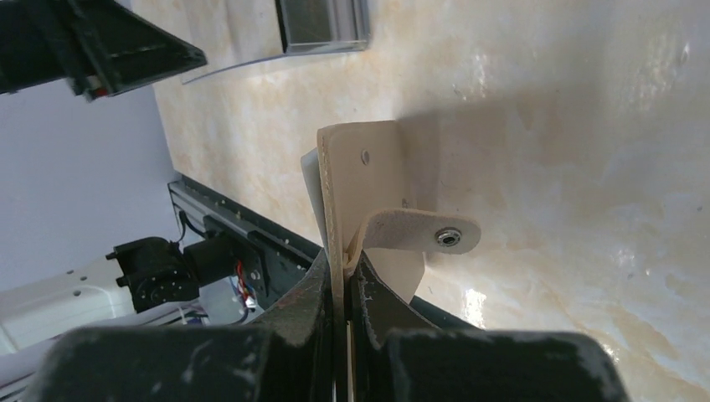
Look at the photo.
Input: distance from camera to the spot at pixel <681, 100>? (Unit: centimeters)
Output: 13.0 centimeters
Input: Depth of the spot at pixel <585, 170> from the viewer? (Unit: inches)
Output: 6.3 inches
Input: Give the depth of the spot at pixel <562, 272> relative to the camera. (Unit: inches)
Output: 7.2 inches
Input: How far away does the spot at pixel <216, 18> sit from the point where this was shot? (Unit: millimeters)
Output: 383 millimeters
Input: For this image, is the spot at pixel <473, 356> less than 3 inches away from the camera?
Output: yep
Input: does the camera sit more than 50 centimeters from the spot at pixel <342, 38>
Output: nope
